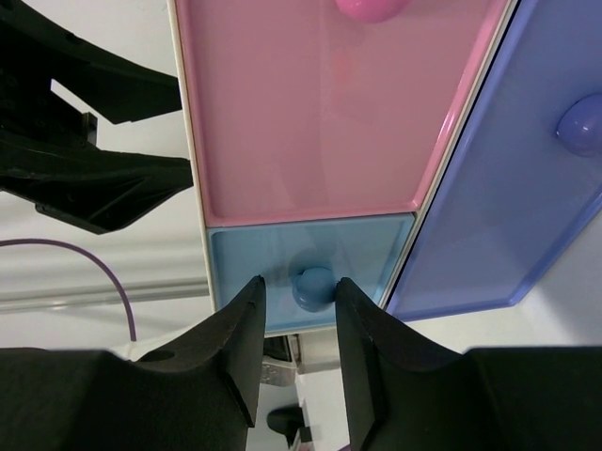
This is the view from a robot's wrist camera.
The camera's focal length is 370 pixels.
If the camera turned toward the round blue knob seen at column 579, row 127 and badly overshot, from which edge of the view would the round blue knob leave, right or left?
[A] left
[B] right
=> [A]
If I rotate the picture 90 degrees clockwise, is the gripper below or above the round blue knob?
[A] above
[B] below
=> [A]
